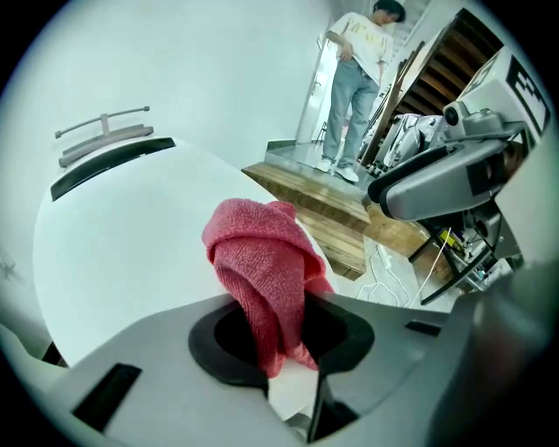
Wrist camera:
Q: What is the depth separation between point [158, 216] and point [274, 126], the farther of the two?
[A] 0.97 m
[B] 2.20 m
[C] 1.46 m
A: A
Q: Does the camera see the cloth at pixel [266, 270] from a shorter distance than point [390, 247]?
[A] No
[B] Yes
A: B
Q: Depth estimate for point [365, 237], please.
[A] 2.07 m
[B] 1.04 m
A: B
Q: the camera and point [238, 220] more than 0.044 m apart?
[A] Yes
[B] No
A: A
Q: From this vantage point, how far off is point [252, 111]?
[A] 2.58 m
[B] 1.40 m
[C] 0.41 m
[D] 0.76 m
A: D
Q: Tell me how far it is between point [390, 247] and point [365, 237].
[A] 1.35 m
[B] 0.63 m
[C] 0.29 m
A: C
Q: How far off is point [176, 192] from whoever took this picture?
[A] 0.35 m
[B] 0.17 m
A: B
